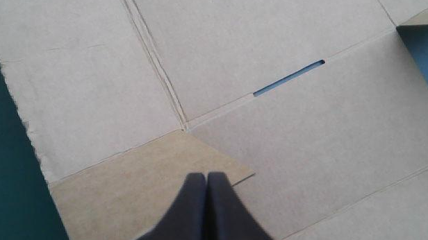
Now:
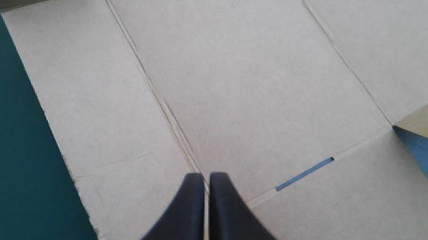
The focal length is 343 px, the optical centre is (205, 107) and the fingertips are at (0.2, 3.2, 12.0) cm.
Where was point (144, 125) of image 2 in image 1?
[97, 11]
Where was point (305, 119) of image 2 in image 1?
[294, 16]
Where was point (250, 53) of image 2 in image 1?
out of view
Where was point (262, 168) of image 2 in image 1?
[239, 71]
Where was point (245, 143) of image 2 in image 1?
[221, 41]
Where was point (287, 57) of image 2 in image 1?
out of view
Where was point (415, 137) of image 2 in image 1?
[422, 41]
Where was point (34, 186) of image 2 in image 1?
out of view
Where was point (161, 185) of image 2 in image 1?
[114, 81]
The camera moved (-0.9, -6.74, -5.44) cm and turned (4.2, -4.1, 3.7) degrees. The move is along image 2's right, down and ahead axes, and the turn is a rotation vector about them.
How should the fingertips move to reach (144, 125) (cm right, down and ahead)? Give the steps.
Same point in image 1: (97, 11)
Lens distortion: small
Without the rotation = (97, 11) rotated by (-4.2, 4.1, -3.7) degrees = (120, 45)
Shift in y = 45 − 125 = -80 px
Pixels from centre = 45 − 107 = -62 px
Depth = (focal length × move down − pixels from centre × move ahead) ÷ shift = (343 × (-6.74) − (-62) × (-5.44)) ÷ (-80) = (-2311.82 − 337.28) ÷ (-80) = -2649.1 ÷ (-80) = 33.1 cm
Right of the camera = (x − centre x) × depth ÷ focal length = (144 − 205) × 33.1 ÷ 343 = -5.9 cm
Down from the camera = (y − centre y) × depth ÷ focal length = (125 − 107) × 33.1 ÷ 343 = 1.7 cm
From the fingertips = (right, down, depth) − fingertips = (-5.9, 1.7, 33.1) − (0.2, 3.2, 12.0) = (-6.1, -1.5, 21.1) cm
Between the fingers? no
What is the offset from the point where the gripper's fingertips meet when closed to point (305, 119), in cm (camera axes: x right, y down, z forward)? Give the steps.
Same point in image 1: (294, 16)
Lens distortion: small
Without the rotation = (294, 16) rotated by (-4.2, 4.1, -3.7) degrees = (314, 35)
Shift in y = 35 − 119 = -84 px
Pixels from centre = 35 − 107 = -72 px
Depth = (focal length × move down − pixels from centre × move ahead) ÷ shift = (343 × (-6.74) − (-72) × (-5.44)) ÷ (-84) = (-2311.82 − 391.68) ÷ (-84) = -2703.5 ÷ (-84) = 32.2 cm
Right of the camera = (x − centre x) × depth ÷ focal length = (305 − 205) × 32.2 ÷ 343 = 9.4 cm
Down from the camera = (y − centre y) × depth ÷ focal length = (119 − 107) × 32.2 ÷ 343 = 1.1 cm
From the fingertips = (right, down, depth) − fingertips = (9.4, 1.1, 32.2) − (0.2, 3.2, 12.0) = (9.2, -2.1, 20.2) cm
Between the fingers? no
